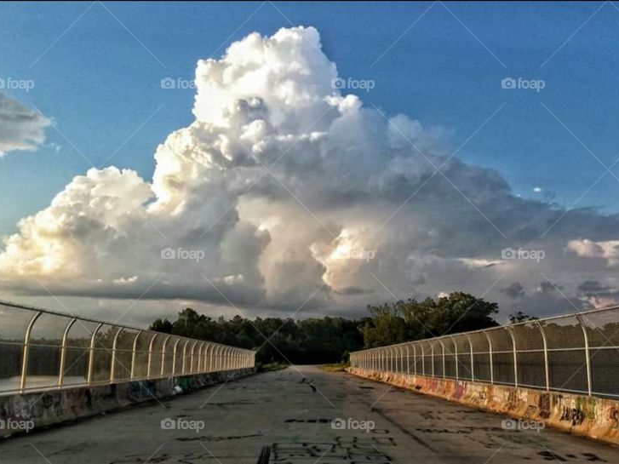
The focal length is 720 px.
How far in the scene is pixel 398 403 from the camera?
23.6 meters

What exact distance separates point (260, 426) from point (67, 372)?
17.5 ft

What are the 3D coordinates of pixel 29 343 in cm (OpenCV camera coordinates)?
(-576, 230, 1499)

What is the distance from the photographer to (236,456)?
404 inches

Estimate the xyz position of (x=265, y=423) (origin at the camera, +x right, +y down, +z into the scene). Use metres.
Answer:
(-0.97, 4.22, 15.83)

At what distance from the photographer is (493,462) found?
9.99m

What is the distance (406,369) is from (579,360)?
86.7 feet

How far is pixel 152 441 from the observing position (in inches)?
491

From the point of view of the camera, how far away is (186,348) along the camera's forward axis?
3399 cm

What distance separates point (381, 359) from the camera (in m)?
54.0

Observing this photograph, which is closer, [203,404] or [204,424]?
[204,424]

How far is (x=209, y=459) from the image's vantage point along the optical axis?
10.0 metres

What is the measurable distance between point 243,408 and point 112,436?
26.6ft

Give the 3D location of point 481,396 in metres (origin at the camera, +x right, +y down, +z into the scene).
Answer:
(5.52, 5.28, 22.82)

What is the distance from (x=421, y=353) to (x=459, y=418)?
1789cm

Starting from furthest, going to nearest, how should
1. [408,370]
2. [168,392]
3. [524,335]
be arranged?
[408,370]
[168,392]
[524,335]

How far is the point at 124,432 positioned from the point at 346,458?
584 centimetres

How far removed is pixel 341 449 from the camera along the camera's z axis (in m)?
11.2

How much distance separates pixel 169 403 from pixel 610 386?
14.5m

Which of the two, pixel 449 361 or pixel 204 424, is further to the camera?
pixel 449 361

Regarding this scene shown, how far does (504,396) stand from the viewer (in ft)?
66.7

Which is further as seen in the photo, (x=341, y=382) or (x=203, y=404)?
(x=341, y=382)

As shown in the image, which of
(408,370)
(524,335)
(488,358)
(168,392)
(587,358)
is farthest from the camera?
(408,370)
